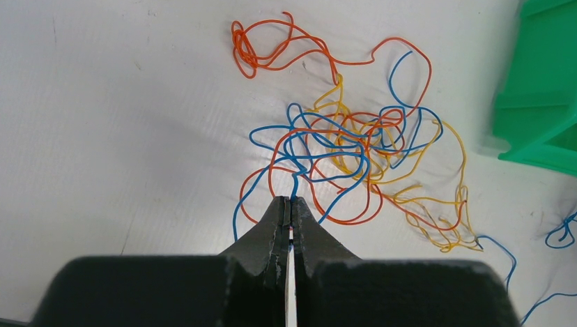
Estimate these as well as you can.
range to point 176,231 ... 0.25 m
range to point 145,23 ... 0.23 m
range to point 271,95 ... 0.26 m
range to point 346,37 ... 0.26 m
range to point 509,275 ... 0.34 m
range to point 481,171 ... 0.31 m
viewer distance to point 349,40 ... 0.26 m
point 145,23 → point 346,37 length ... 0.16 m
